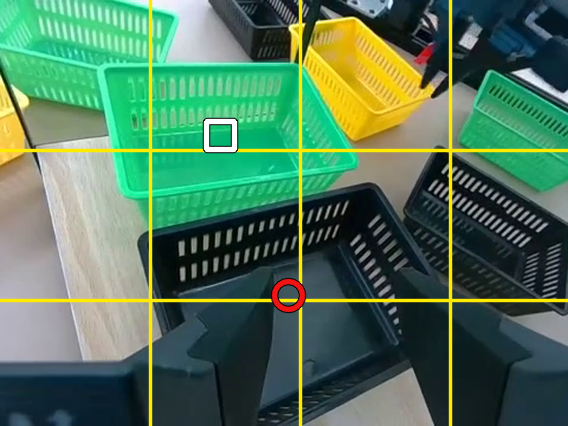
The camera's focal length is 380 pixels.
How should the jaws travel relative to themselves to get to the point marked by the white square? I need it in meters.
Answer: 0.080 m left / 0.009 m up / 0.233 m forward.
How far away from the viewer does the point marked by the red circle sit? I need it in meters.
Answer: 0.271 m.
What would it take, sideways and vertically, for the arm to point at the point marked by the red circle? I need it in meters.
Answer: 0.020 m left / 0.089 m down.
